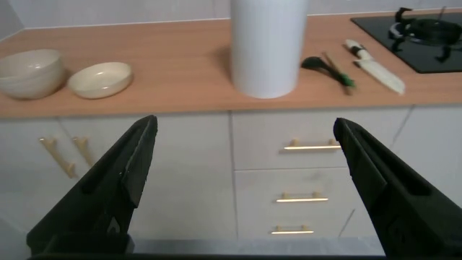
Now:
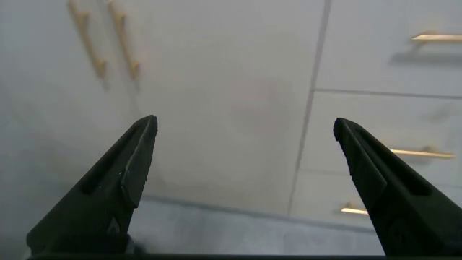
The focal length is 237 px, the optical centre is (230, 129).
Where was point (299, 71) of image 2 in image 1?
[222, 164]
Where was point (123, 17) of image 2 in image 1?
[85, 140]
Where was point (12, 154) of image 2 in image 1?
out of view
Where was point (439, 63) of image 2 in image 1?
[306, 155]
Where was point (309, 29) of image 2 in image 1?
[222, 145]
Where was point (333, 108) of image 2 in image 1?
[250, 180]
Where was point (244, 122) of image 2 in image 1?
[190, 192]
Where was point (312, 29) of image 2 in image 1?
[224, 144]
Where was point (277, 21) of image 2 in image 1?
[199, 141]
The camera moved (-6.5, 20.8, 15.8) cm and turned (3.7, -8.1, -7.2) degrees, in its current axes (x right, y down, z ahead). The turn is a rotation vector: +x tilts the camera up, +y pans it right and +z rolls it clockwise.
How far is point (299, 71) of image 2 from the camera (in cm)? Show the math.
In image 1: (222, 164)
Lens distortion: small
Corrected for the turn = (222, 164) rotated by (-3.7, 8.1, 7.2) degrees = (250, 181)
Shift in y = 181 − 71 = 110 px
Pixels from centre = 181 − 129 = 52 px
Depth = (focal length × move down − pixels from centre × move ahead) / shift = (237 × 20.8 − 52 × 15.8) / 110 = (4929.6 − 821.6) / 110 = 4108 / 110 = 37.3 cm
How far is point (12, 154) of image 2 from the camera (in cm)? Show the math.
In image 1: out of view, so can't triangulate
Depth ≈ 65.4 cm
